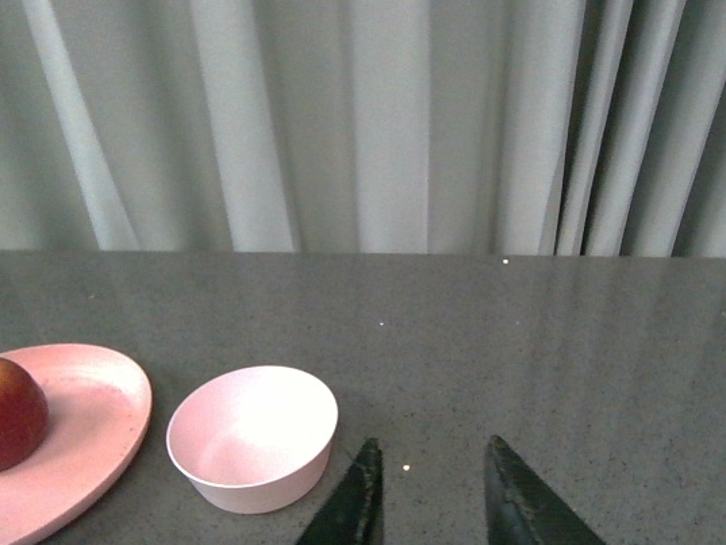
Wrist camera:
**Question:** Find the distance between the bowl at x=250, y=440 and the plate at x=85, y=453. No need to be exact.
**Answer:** 13 cm.

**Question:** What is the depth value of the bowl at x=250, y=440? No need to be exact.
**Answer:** 43 cm.

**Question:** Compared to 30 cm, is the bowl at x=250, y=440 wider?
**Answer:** No.

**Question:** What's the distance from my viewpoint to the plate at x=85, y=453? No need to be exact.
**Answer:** 41 cm.

